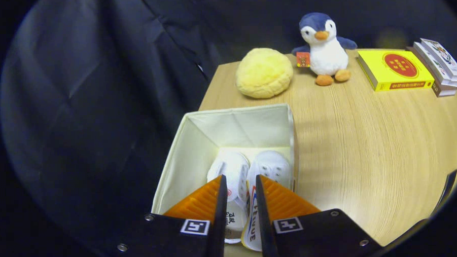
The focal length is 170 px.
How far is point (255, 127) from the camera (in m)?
0.296
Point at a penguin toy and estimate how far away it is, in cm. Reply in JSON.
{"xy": [328, 58], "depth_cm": 37.7}
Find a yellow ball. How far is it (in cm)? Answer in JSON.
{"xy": [266, 70], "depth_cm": 40.3}
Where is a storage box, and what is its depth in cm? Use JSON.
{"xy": [252, 130], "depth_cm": 30.2}
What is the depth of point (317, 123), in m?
0.365
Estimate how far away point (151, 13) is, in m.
0.624
